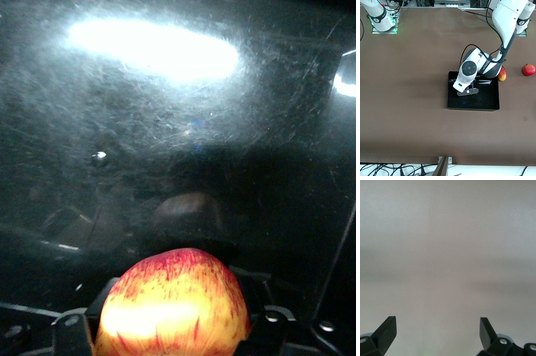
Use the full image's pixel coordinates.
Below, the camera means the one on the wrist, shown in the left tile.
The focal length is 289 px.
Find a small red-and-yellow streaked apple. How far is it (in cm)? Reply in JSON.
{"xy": [174, 303], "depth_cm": 10.5}
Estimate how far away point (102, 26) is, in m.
0.145
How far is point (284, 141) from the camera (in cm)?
15.8
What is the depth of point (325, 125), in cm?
15.6
